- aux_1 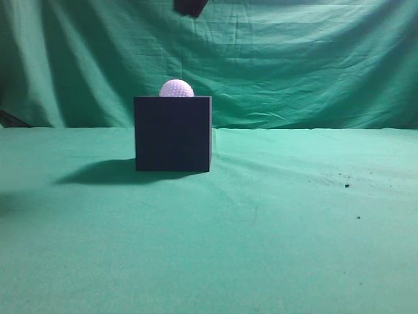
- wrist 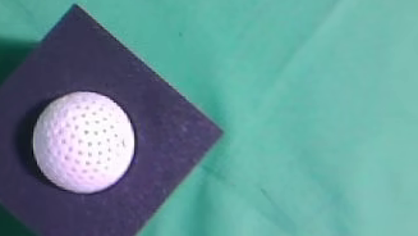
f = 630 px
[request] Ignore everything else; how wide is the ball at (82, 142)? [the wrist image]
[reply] Best guess: 4.0 cm.
